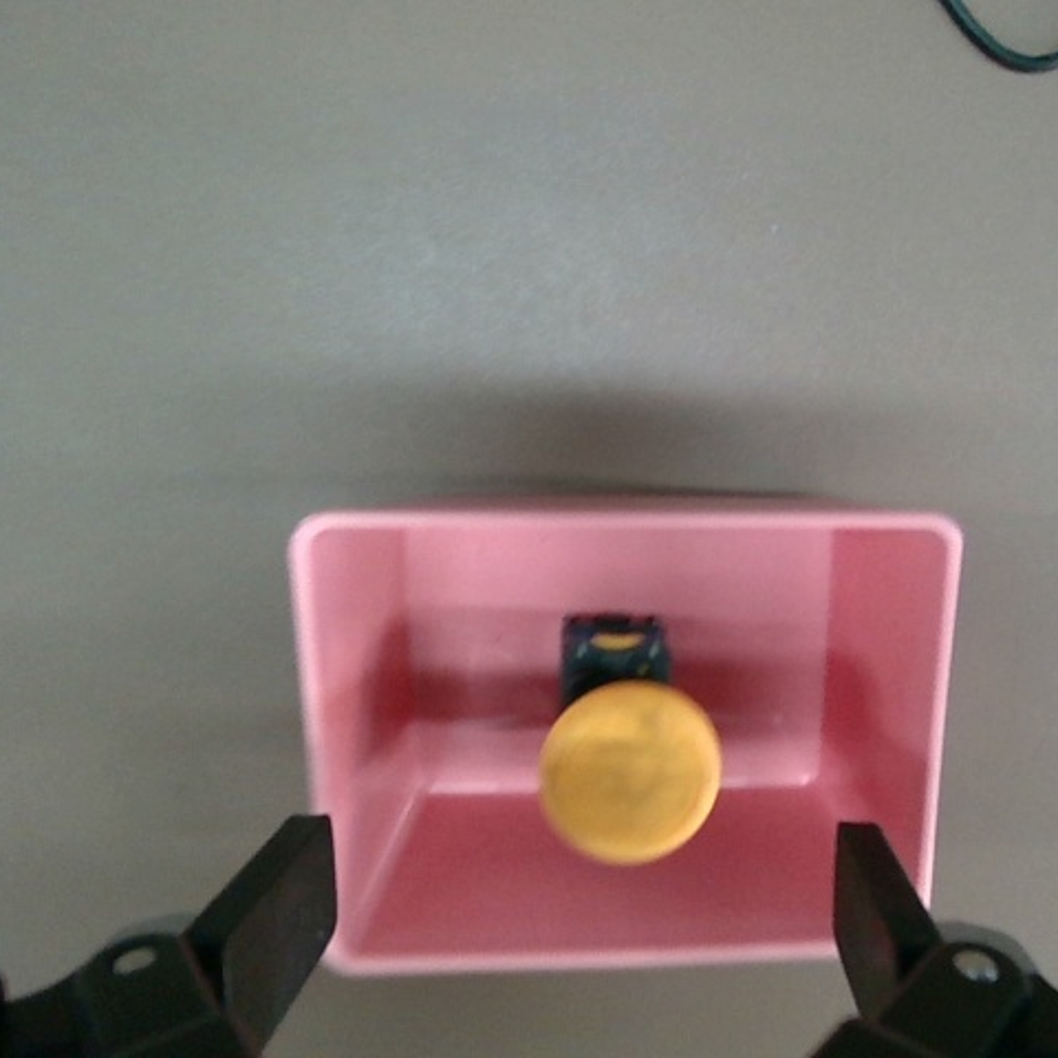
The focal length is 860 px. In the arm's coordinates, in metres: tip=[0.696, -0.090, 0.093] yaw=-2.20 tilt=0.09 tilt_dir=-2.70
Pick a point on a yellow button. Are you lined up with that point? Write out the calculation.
Yellow button: at (631, 759)
Going straight down, the gripper lands at: (591, 805)
Error right in the picture ≈ 0.009 m
Error up in the picture ≈ 0.009 m
Picture right, in the arm's axes = (cos(yaw), sin(yaw)) = (cos(-2.20), sin(-2.20)) = (-0.589, -0.808)
Picture up, in the arm's axes = (-sin(yaw), cos(yaw)) = (0.808, -0.589)
Move = error right * picture right + error up * picture up = 0.009 * (-0.589, -0.808) + 0.009 * (0.808, -0.589) = (0.002, -0.013) m
Goal = tip + move = (0.696, -0.090) + (0.002, -0.013) = (0.698, -0.103) m
Distance to move = sqrt(0.002^2 + (-0.013)^2) = 0.013 m
Lined up (within 0.02 m)? 0.013 < 0.02, so yes
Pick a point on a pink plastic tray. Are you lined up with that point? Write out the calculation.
Pink plastic tray: at (807, 616)
Going straight down, the gripper lands at: (591, 805)
Error right in the picture ≈ 0.068 m
Error up in the picture ≈ 0.017 m
Picture right, in the arm's axes = (cos(yaw), sin(yaw)) = (cos(-2.20), sin(-2.20)) = (-0.589, -0.808)
Picture up, in the arm's axes = (-sin(yaw), cos(yaw)) = (0.808, -0.589)
Move = error right * picture right + error up * picture up = 0.068 * (-0.589, -0.808) + 0.017 * (0.808, -0.589) = (-0.026, -0.065) m
Goal = tip + move = (0.696, -0.090) + (-0.026, -0.065) = (0.670, -0.155) m
Distance to move = sqrt((-0.026)^2 + (-0.065)^2) = 0.070 m
Lined up (within 0.02 m)? 0.070 >= 0.02, so no
